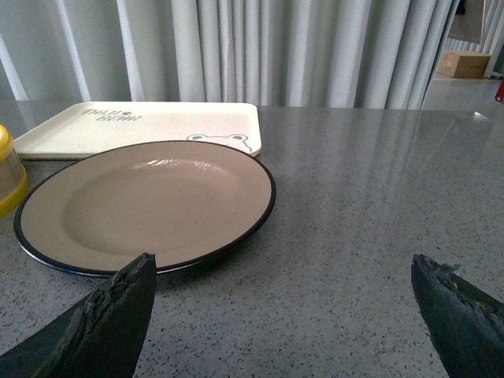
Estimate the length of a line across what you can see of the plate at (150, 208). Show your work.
Physical size ~ 21.2 cm
Edges: (16, 217), (275, 199)
Size in pixels = sqrt((275 - 16)**2 + (217 - 199)**2) = 260 px
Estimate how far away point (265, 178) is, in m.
0.310
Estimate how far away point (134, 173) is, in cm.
35.9
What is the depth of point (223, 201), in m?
0.316
